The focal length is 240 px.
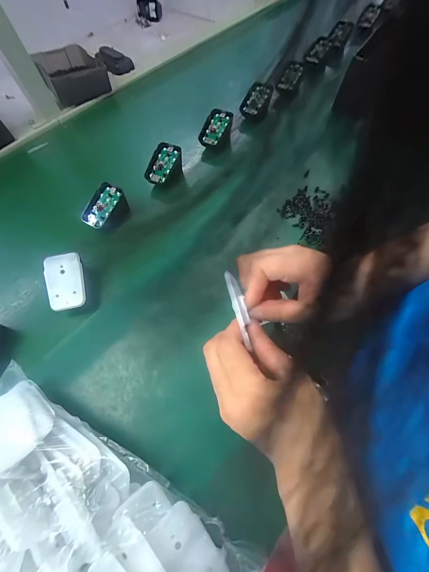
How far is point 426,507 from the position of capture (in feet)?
0.409

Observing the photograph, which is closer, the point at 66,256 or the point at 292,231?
the point at 66,256

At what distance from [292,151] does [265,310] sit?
42.3cm

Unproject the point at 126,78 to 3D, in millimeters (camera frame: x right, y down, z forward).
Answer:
(-200, -469, 550)

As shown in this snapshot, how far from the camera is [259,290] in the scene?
0.196m

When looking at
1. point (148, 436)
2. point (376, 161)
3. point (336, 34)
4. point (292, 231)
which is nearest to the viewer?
point (148, 436)

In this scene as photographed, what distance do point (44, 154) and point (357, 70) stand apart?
0.590 metres

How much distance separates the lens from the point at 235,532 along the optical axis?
209mm

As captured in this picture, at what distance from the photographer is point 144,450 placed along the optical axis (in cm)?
24.7

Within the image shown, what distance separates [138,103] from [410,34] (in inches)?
20.98

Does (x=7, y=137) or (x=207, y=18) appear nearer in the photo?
(x=7, y=137)

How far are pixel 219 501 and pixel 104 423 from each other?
138mm

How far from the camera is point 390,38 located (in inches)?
15.60

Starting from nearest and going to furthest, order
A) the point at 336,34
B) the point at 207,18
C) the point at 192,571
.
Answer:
the point at 192,571 → the point at 336,34 → the point at 207,18

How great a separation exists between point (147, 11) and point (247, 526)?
1.098 meters

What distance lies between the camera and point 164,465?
0.800ft

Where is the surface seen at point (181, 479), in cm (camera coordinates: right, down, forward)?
(-3.2, 18.9, 23.7)

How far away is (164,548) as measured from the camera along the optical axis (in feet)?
0.630

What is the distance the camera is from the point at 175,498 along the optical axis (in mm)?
212

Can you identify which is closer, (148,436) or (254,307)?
(254,307)

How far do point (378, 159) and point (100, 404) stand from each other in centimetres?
65.3

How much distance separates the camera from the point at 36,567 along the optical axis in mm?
168

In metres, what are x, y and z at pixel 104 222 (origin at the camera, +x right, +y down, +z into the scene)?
(-0.163, -0.095, 0.360)
